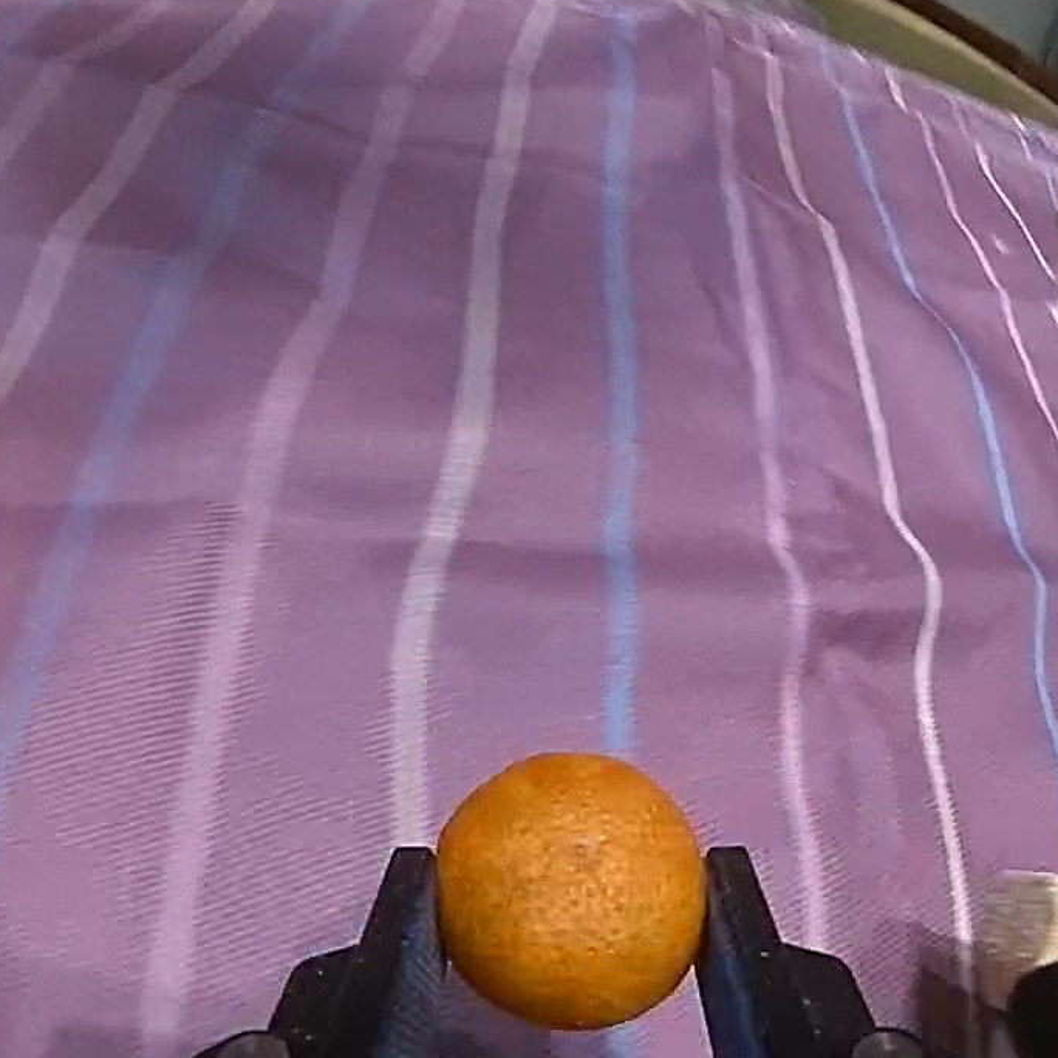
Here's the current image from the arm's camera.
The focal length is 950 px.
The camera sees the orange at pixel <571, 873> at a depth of 10.4cm.
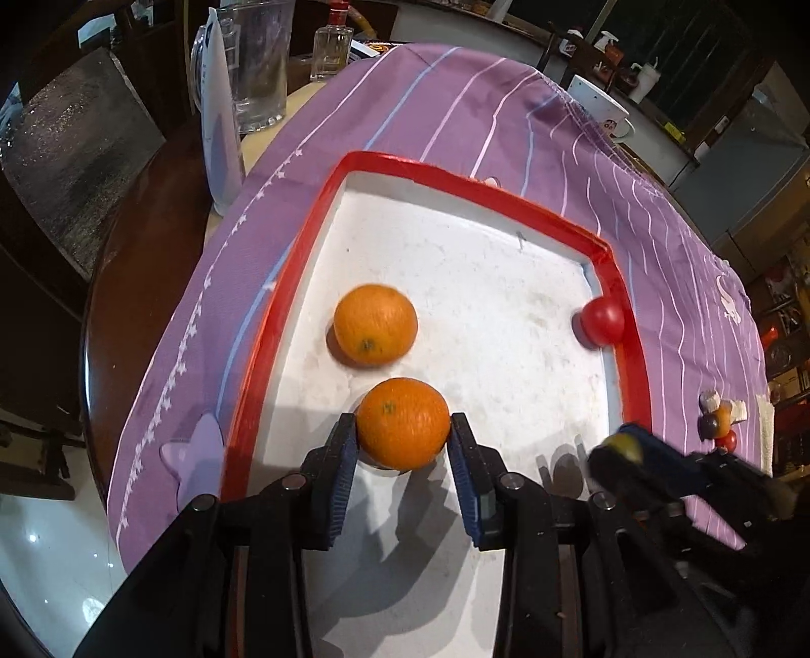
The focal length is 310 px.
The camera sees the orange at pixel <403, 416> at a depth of 10.6cm.
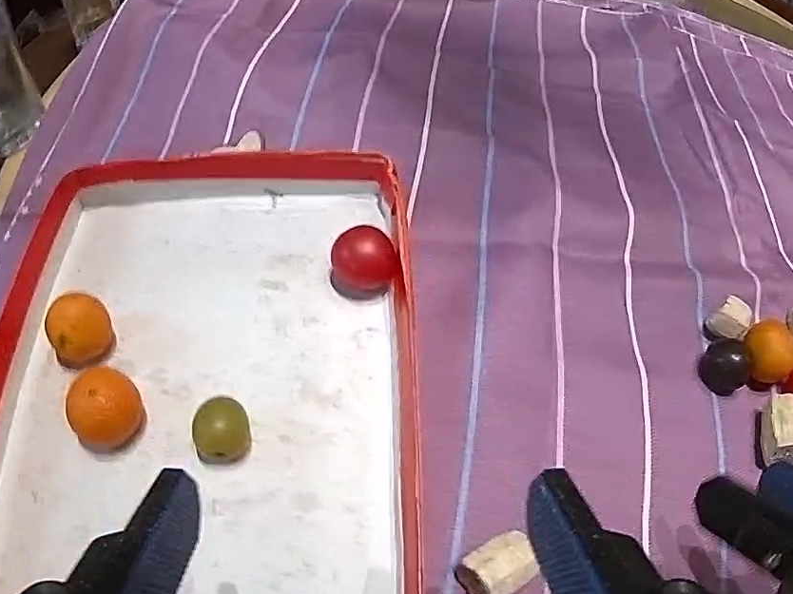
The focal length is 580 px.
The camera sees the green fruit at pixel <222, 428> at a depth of 23.3cm.
